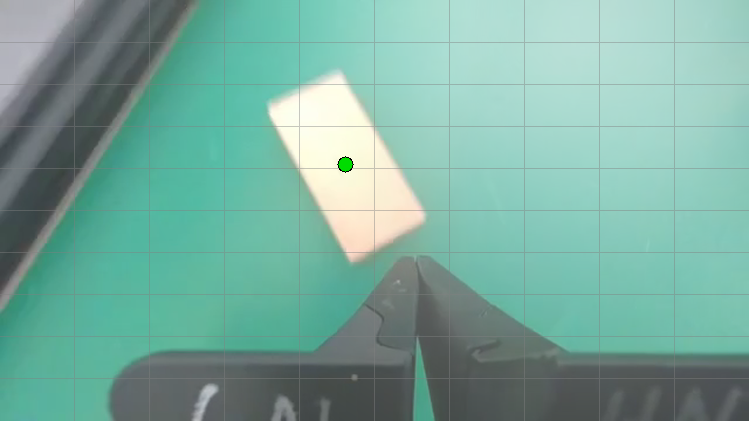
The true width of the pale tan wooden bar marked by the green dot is 2.9 centimeters.
